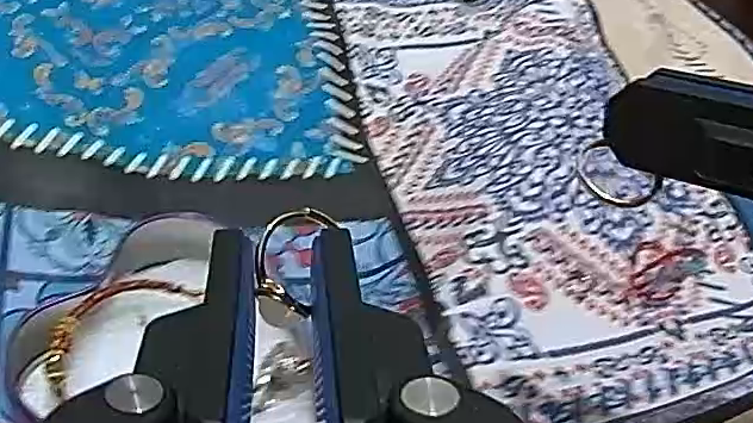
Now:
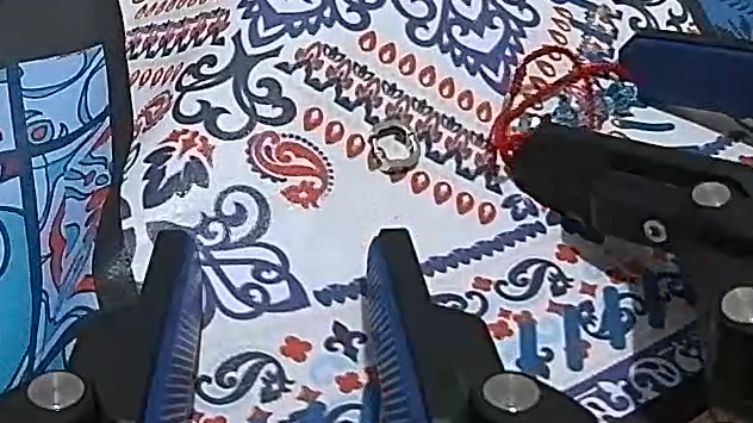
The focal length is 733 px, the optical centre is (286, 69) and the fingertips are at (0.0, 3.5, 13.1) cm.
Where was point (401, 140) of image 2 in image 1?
[581, 282]
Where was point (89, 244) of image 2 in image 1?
[423, 324]
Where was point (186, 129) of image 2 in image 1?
[474, 267]
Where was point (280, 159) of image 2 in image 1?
[523, 286]
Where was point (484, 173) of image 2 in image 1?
[623, 302]
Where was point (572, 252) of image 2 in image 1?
[669, 344]
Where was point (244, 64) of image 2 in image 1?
[501, 236]
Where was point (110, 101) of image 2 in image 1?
[402, 252]
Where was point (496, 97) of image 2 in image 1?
[629, 264]
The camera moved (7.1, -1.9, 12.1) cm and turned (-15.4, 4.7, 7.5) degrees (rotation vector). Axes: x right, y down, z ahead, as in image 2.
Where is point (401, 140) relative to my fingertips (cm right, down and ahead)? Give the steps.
In image 1: (581, 282)
Lens distortion: too large to triangulate
Estimated depth ~ 15.0 cm
Right of the camera = (x - centre x) * depth / focal length = (401 - 286) * 15.0 / 733 = 2.4 cm
Down from the camera = (y - centre y) * depth / focal length = (140 - 69) * 15.0 / 733 = 1.5 cm
Offset = (right, down, depth) - fingertips = (2.4, 1.5, 15.0) - (0.0, 3.5, 13.1) = (2.4, -2.0, 1.9) cm
Between the fingers? no
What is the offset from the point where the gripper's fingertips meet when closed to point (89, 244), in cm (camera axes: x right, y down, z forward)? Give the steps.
In image 1: (423, 324)
Lens distortion: too large to triangulate
Estimated depth ~ 13.9 cm
Right of the camera ~ -3.9 cm
Down from the camera ~ 3.5 cm
Offset = (right, down, depth) - fingertips = (-3.9, 3.5, 13.9) - (0.0, 3.5, 13.1) = (-3.9, 0.0, 0.8) cm
Between the fingers? maybe
